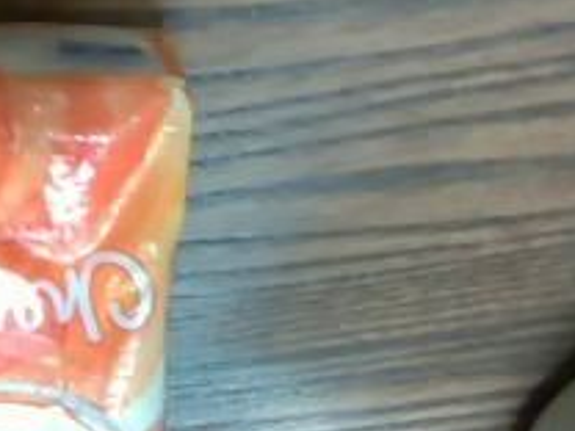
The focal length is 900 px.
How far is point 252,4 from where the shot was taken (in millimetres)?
139

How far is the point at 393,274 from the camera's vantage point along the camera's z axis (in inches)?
6.59

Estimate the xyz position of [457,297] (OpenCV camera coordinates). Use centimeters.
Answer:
(2.9, 1.4, 17.2)

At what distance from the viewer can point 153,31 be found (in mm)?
134

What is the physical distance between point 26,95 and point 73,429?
50 mm

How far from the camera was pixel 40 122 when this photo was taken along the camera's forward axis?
0.372 ft

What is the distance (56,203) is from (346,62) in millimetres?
55

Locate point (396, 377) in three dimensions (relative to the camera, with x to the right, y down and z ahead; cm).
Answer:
(1.9, 3.0, 17.8)

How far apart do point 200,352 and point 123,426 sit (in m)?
0.038

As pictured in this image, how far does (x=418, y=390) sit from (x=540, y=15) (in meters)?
0.072

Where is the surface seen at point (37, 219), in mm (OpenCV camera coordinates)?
(-33, 1, 117)

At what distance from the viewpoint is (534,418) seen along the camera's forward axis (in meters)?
0.189

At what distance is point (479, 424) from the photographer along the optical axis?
7.37 inches

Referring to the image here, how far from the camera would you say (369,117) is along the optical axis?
15.2cm

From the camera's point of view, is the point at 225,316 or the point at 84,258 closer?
the point at 84,258

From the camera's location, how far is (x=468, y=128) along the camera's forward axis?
157 millimetres

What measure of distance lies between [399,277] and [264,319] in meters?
0.025

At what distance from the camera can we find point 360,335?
17.2cm
